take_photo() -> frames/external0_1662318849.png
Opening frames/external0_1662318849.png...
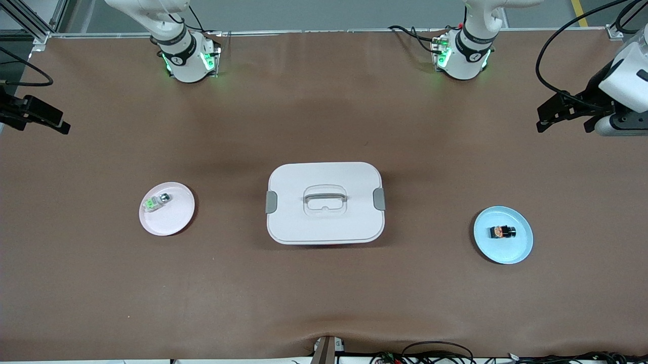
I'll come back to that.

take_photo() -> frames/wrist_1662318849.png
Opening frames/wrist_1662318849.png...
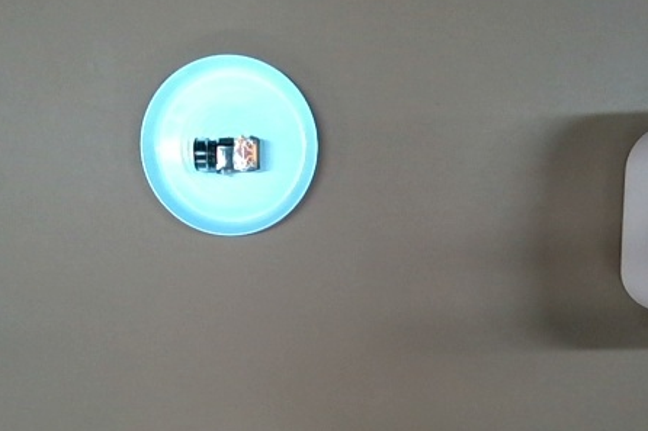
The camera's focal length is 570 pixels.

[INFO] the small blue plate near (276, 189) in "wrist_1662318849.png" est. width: 189 millimetres
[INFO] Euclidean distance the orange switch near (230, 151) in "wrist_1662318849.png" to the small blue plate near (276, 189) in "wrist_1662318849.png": 63 millimetres
